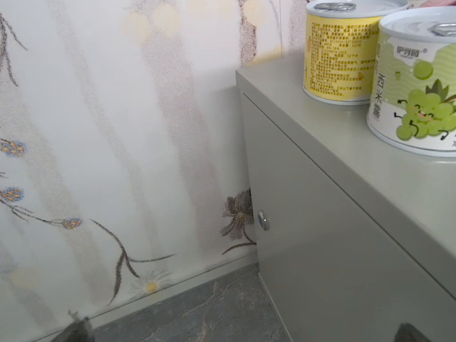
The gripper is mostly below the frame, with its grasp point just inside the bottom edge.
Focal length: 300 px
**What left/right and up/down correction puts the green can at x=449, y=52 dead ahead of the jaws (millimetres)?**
right by 106 / up by 65

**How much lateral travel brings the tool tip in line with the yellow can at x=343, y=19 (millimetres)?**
right by 75

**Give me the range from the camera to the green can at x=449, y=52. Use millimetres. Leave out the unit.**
151

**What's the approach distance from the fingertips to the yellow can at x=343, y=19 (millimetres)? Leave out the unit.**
167

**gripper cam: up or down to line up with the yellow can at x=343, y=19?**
up

